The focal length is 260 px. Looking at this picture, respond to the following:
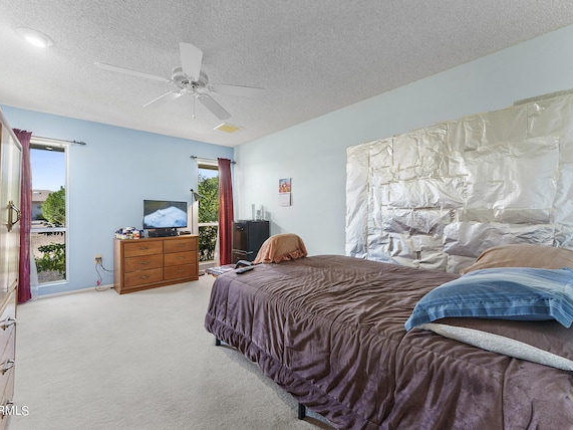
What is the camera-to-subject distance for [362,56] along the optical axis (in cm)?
247

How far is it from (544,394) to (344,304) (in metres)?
0.89

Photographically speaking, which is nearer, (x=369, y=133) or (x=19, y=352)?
(x=19, y=352)

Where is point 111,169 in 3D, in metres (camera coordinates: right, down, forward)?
(-2.92, -0.76, 4.25)

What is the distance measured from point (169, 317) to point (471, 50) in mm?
4112

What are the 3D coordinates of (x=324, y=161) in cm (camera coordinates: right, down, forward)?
(57, -81, 395)

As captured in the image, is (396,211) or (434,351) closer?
(434,351)

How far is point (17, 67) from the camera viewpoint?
2.52 metres

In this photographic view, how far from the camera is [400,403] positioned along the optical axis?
1.09 meters

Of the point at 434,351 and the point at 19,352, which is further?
the point at 19,352

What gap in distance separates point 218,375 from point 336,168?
2.90 meters

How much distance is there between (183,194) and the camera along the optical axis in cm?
506

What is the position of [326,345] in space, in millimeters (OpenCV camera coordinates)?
(212, 695, 1403)

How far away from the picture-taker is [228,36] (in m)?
2.13

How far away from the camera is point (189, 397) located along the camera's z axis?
68.7 inches

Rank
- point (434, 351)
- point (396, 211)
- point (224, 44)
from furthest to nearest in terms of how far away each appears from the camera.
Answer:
point (396, 211) > point (224, 44) > point (434, 351)

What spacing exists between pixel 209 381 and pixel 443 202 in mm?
2618

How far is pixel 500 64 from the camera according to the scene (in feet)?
7.91

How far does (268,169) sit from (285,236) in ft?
7.40

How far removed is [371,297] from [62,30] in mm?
3078

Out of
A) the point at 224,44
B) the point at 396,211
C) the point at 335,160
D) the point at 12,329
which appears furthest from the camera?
the point at 335,160

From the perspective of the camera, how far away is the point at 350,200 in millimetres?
3465

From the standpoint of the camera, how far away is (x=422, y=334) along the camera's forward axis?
1176 mm
